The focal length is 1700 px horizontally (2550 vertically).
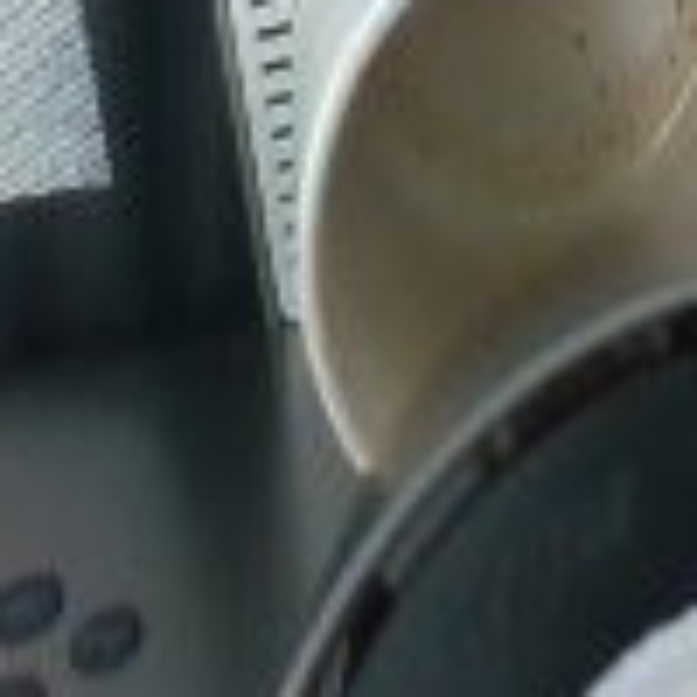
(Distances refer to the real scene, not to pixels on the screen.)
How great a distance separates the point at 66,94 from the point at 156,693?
114 millimetres

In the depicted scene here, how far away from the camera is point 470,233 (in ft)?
1.21

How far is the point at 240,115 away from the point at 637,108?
0.289 feet

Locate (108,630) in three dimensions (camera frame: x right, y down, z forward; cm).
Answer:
(-4.8, 3.8, 34.8)

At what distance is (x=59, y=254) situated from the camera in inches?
16.50

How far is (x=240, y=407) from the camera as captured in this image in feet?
1.26

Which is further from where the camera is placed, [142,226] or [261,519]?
[142,226]

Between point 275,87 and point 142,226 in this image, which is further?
point 142,226

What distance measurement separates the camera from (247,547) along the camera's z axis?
1.169 ft

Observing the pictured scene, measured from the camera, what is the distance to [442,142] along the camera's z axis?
14.54 inches

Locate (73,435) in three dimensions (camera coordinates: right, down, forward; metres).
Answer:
(-0.063, 0.013, 0.393)

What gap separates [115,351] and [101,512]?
45mm

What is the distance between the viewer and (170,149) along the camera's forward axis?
16.03 inches

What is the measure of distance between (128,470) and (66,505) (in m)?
0.01

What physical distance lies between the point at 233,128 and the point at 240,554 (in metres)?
0.07

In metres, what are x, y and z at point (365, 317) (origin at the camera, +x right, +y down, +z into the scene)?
(0.003, -0.004, 0.321)

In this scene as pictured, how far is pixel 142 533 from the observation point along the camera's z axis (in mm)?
365

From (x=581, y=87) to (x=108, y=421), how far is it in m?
0.12

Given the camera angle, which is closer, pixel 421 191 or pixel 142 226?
pixel 421 191

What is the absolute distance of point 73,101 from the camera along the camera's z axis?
405 millimetres

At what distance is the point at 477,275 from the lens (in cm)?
36.4
